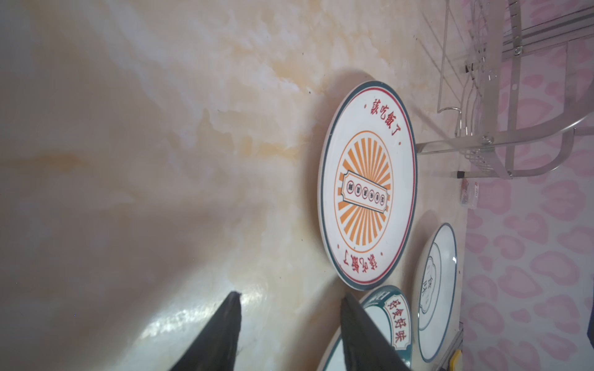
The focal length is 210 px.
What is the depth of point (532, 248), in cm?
51.8
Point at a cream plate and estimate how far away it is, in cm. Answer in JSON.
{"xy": [368, 165], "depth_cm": 21.2}
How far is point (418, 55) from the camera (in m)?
0.291
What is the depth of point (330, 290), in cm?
18.8
